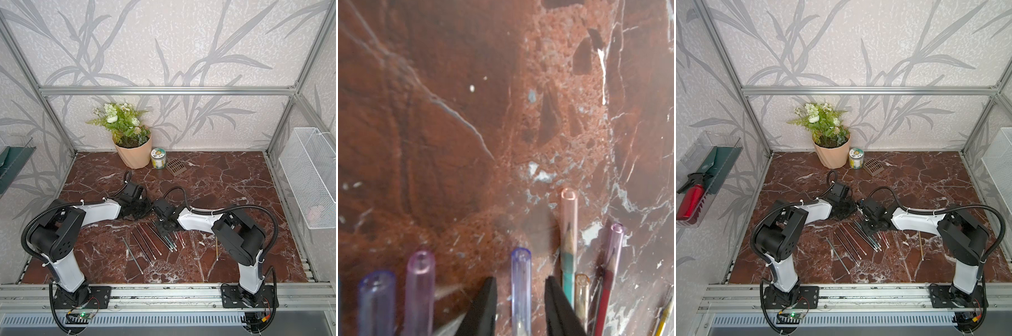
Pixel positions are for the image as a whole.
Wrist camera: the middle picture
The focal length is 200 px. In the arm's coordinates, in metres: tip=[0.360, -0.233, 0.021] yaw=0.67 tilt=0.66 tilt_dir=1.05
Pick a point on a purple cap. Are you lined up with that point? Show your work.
Purple cap: pixel (616, 245)
Going straight down, the gripper lands at: (511, 277)
Gap right in the image: about 0.085 m
Gap up in the image: about -0.011 m, after correcting for the viewing angle (in raw pixels, the point is above the landing spot)
Image right, in the arm's axes = (cos(yaw), sin(yaw)) = (cos(0.67), sin(0.67)) = (0.784, 0.621)
Image up, in the arm's axes = (-sin(yaw), cos(yaw)) = (-0.621, 0.784)
Move = gap right * image right + gap up * image up = 0.085 * (0.784, 0.621) + (-0.011) * (-0.621, 0.784) = (0.073, 0.044) m
New position = tip + move = (0.360, -0.233) + (0.073, 0.044) = (0.433, -0.189) m
Length of the move = sqrt(0.073^2 + 0.044^2) = 0.085 m
Lined up (within 0.02 m)? 0.085 >= 0.02, so no
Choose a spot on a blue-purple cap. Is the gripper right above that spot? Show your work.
Blue-purple cap: pixel (520, 266)
Going straight down, the gripper lands at: (511, 277)
Gap right in the image: about 0.005 m
Gap up in the image: about 0.005 m
Image right, in the arm's axes = (cos(yaw), sin(yaw)) = (cos(0.67), sin(0.67)) = (0.784, 0.621)
Image up, in the arm's axes = (-sin(yaw), cos(yaw)) = (-0.621, 0.784)
Move = gap right * image right + gap up * image up = 0.005 * (0.784, 0.621) + 0.005 * (-0.621, 0.784) = (0.001, 0.007) m
New position = tip + move = (0.360, -0.233) + (0.001, 0.007) = (0.361, -0.226) m
Length of the move = sqrt(0.001^2 + 0.007^2) = 0.007 m
Lined up (within 0.02 m)? 0.007 < 0.02, so yes
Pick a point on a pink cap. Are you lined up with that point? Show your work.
Pink cap: pixel (569, 210)
Going straight down, the gripper lands at: (511, 277)
Gap right in the image: about 0.037 m
Gap up in the image: about 0.026 m
Image right, in the arm's axes = (cos(yaw), sin(yaw)) = (cos(0.67), sin(0.67)) = (0.784, 0.621)
Image up, in the arm's axes = (-sin(yaw), cos(yaw)) = (-0.621, 0.784)
Move = gap right * image right + gap up * image up = 0.037 * (0.784, 0.621) + 0.026 * (-0.621, 0.784) = (0.013, 0.043) m
New position = tip + move = (0.360, -0.233) + (0.013, 0.043) = (0.373, -0.190) m
Length of the move = sqrt(0.013^2 + 0.043^2) = 0.045 m
Lined up (within 0.02 m)? 0.045 >= 0.02, so no
